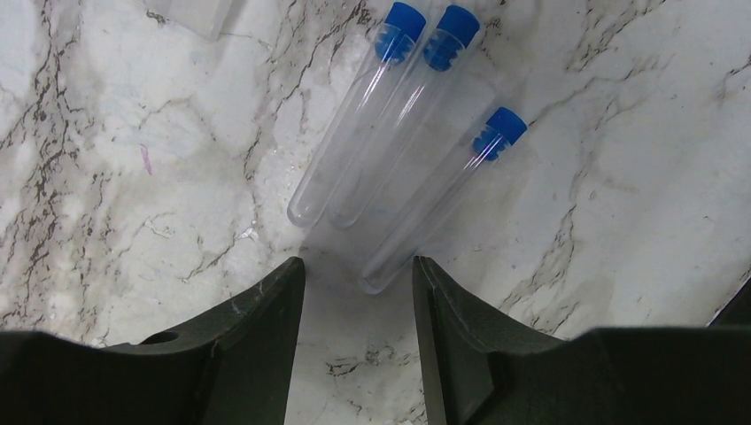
[request] Report the distance the blue-capped tube located at 382,71 lies ahead of the fingertips along the gripper's heading. Report lengths in inches.
[reply] 1.9 in.
[request] Compute the lateral displacement of the blue-capped tube located at 382,71 from the center of the fingertips. Report lengths in inches.
[reply] 0.3 in to the right.
